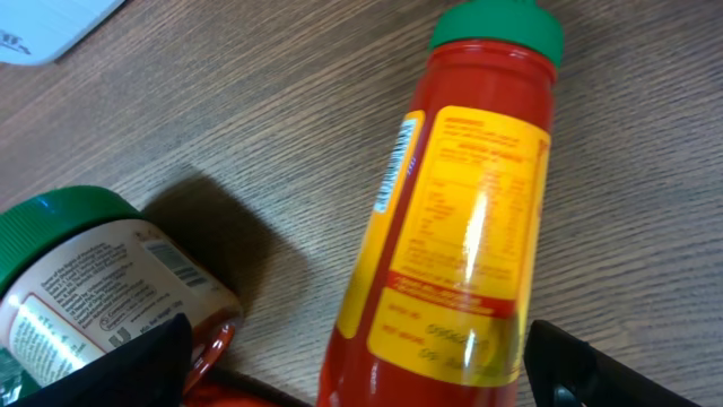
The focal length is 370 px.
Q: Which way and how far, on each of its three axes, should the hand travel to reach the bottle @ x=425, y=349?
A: right by 18 millimeters; down by 4 millimeters; back by 0 millimeters
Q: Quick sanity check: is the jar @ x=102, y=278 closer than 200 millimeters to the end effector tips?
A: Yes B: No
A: A
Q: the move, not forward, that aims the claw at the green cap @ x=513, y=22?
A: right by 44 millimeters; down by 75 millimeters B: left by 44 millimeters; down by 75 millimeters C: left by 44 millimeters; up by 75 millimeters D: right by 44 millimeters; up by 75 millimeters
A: D
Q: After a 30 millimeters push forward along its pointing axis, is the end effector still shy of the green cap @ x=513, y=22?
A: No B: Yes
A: B
